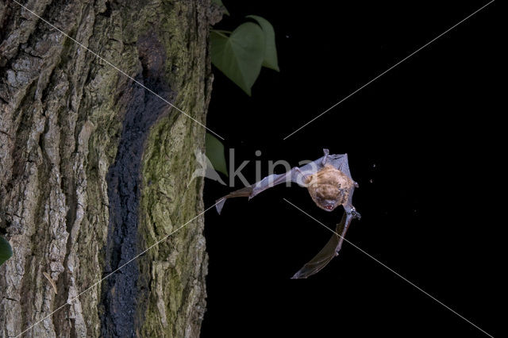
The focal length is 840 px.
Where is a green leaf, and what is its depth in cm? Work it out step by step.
Pixel: (239, 54)
Endpoints: (237, 27), (248, 95)
Apparent size = √((248 - 237)² + (95 - 27)²) = 69 px
Actual size ≈ 6.0 cm
Depth = focal length × actual size / apparent size = 840 × 6.0 / 69 = 73.0 cm
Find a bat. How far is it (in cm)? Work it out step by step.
Pixel: (322, 193)
Endpoints: (289, 171), (344, 235)
Apparent size = √((344 - 289)² + (235 - 171)²) = 84 px
Actual size ≈ 7.0 cm
Depth = focal length × actual size / apparent size = 840 × 7.0 / 84 = 70.0 cm
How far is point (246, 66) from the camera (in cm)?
73.3
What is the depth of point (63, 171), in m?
0.621
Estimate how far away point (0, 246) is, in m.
0.594
